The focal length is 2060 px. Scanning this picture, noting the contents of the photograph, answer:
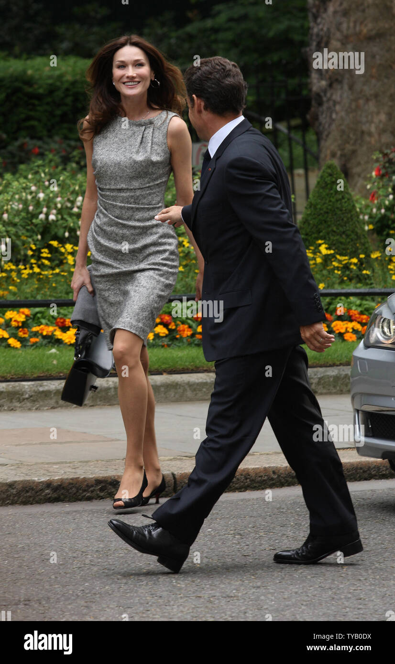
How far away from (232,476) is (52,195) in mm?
15179

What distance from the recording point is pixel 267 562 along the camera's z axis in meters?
8.37

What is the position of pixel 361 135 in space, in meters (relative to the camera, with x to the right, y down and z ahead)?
(2.22, -2.66, 27.81)

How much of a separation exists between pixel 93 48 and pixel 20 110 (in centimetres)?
1221

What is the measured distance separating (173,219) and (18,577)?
1.55 m

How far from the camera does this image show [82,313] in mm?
10211

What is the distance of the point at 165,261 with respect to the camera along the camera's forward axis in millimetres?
10016

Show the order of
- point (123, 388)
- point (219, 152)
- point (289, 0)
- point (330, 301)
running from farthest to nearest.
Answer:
point (289, 0)
point (330, 301)
point (123, 388)
point (219, 152)

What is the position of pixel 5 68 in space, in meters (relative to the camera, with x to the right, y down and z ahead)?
(-3.09, -4.26, 33.25)

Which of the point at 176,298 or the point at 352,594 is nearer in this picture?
the point at 352,594

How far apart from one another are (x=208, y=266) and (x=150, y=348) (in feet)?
33.9

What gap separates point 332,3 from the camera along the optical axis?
27391mm

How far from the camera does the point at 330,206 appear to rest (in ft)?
78.0

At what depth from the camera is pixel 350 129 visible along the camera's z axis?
27.9 m

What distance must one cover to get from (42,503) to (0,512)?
0.43 metres

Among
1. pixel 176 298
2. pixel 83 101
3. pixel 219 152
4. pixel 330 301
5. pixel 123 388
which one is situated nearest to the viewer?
pixel 219 152

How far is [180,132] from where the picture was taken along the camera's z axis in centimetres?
1012

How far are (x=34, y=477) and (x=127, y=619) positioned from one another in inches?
148

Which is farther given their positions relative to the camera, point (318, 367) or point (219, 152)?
point (318, 367)

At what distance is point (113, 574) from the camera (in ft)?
26.1

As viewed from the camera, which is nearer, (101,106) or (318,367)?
(101,106)

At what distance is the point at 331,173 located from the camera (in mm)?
24234

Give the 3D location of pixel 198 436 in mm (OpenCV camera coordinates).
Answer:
(5, 665, 13094)
